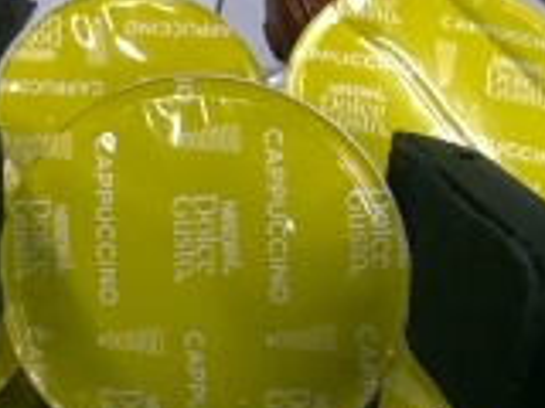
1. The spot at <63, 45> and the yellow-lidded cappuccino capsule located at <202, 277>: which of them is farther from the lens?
The spot at <63, 45>.
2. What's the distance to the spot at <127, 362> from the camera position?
8.3 cm.
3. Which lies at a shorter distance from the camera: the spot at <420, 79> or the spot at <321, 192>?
The spot at <321, 192>.
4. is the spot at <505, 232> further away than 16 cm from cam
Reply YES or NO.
NO.
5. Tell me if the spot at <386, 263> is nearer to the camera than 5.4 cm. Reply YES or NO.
NO.
